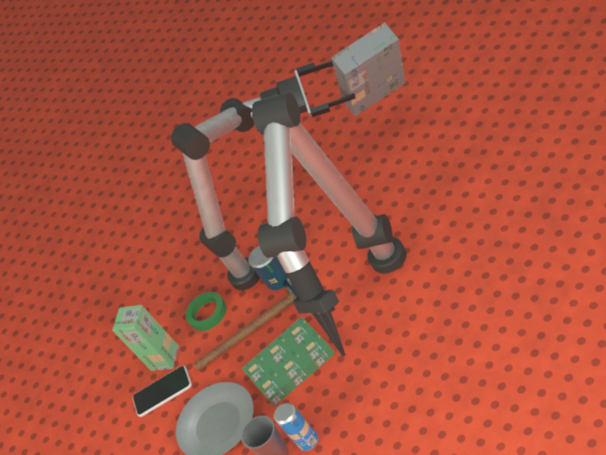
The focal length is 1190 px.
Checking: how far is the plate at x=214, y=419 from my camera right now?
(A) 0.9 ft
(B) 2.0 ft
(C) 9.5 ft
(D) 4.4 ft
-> (C)
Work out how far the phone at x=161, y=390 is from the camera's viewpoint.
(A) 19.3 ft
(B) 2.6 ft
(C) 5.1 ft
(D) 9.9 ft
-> (D)
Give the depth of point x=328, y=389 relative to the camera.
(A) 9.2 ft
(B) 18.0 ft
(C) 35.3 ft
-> (A)
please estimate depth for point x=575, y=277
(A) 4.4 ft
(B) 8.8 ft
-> (B)
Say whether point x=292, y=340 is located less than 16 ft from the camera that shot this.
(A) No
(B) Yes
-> (B)
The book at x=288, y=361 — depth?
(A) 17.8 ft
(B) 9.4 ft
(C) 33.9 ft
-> (B)
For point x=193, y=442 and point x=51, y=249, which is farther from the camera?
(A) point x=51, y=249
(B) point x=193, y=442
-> (A)
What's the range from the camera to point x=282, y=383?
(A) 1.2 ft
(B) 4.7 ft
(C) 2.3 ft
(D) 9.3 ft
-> (D)
